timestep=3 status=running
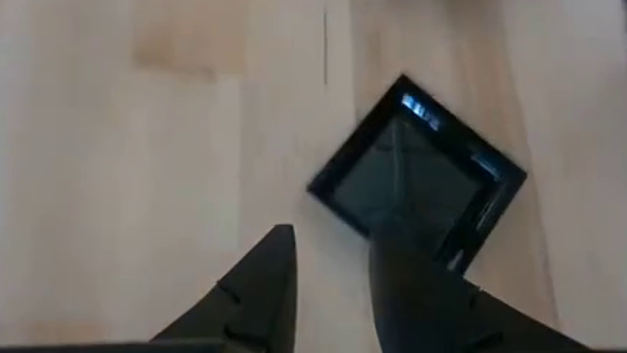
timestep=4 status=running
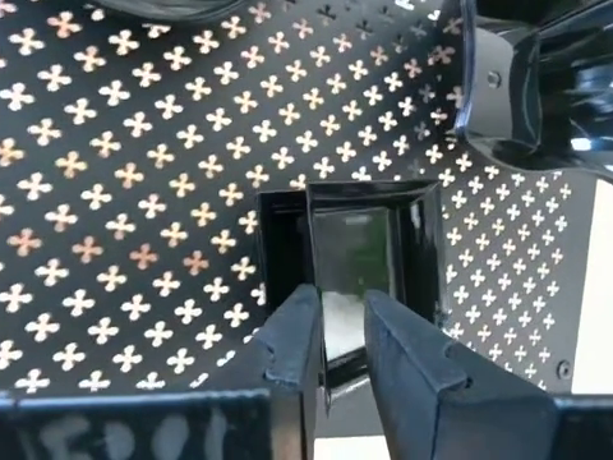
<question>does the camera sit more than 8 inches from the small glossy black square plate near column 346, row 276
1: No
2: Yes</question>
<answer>1: No</answer>
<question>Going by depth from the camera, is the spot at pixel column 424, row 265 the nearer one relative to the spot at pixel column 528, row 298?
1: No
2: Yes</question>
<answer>2: Yes</answer>
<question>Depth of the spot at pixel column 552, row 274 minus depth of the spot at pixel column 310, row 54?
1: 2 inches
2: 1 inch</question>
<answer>1: 2 inches</answer>
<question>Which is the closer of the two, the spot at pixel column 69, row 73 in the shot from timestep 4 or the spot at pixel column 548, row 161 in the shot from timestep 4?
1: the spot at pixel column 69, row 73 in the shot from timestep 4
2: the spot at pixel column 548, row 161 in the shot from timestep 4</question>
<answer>1: the spot at pixel column 69, row 73 in the shot from timestep 4</answer>
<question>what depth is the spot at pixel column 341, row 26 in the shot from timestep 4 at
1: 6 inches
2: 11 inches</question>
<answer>1: 6 inches</answer>
